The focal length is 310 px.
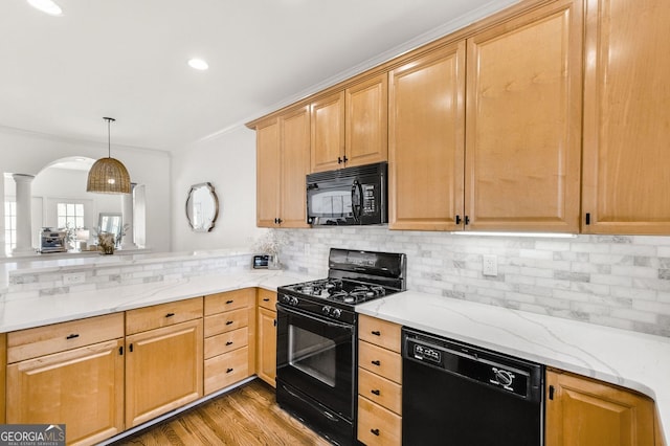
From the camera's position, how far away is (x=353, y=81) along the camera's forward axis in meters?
2.26

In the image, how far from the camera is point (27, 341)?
1.69m

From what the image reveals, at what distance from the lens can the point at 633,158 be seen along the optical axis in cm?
125

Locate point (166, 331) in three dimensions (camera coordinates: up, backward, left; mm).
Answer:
(-770, -2219, 1193)

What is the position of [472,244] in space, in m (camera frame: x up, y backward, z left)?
(-0.14, -2.01, -0.88)

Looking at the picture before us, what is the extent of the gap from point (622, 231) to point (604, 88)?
0.60m

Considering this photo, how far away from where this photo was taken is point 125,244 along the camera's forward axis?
17.9 feet

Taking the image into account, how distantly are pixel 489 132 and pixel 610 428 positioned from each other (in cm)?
133

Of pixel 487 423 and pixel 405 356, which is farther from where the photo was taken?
pixel 405 356

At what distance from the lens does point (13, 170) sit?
168 inches

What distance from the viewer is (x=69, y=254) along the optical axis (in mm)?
5086

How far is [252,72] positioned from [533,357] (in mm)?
2731

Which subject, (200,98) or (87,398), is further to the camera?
(200,98)

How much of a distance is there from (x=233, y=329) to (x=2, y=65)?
2.82 metres

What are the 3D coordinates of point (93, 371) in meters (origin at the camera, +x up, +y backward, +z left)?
(-0.90, -1.91, 1.47)

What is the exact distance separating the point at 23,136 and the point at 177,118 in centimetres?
241

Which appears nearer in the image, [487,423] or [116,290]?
[487,423]

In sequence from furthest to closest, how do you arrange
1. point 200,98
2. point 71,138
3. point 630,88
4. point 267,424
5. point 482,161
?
1. point 71,138
2. point 200,98
3. point 267,424
4. point 482,161
5. point 630,88

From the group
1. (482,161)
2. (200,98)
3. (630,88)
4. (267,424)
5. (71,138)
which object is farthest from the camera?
(71,138)

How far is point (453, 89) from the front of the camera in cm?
177

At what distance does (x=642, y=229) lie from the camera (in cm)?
123

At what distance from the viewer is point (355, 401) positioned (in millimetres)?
1908

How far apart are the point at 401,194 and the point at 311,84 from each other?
1547 mm
